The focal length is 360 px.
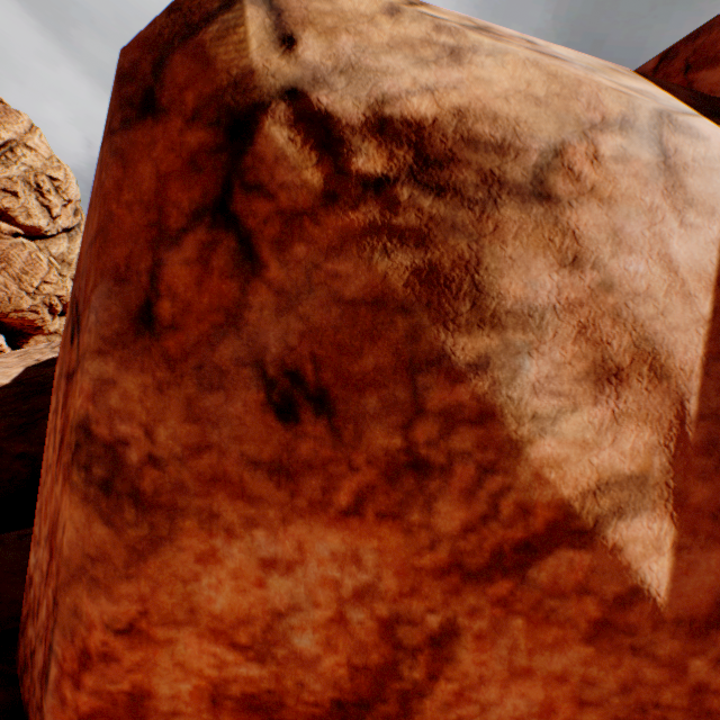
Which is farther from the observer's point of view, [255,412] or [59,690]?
[59,690]

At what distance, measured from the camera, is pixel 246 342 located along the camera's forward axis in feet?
6.77

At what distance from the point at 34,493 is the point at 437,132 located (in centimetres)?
1339

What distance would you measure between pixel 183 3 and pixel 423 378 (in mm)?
2739

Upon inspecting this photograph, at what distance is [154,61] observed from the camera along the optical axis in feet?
7.17

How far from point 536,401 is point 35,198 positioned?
189ft

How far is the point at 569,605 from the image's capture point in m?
2.08

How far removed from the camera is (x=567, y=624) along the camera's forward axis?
6.88 feet

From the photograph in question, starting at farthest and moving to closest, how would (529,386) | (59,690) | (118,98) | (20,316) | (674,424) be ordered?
(20,316)
(59,690)
(118,98)
(674,424)
(529,386)

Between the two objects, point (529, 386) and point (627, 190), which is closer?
point (529, 386)

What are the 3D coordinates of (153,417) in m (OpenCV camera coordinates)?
(-1.29, 0.36, 2.24)

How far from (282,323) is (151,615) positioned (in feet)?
7.17

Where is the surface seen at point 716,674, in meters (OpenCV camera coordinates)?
(2.03, 1.79, 2.05)

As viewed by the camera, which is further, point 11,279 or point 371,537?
point 11,279

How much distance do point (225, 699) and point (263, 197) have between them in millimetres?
3245

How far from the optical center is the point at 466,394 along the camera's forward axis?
77.5 inches

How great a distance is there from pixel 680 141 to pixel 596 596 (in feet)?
9.59

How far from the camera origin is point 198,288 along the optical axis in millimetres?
2074

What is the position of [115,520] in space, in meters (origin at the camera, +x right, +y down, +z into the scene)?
(-1.63, 1.07, 2.40)

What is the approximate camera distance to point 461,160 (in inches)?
80.8

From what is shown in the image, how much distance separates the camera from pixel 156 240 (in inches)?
86.5

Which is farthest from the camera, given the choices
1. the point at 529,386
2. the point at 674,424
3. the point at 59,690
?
the point at 59,690

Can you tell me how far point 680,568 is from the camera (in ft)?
6.79
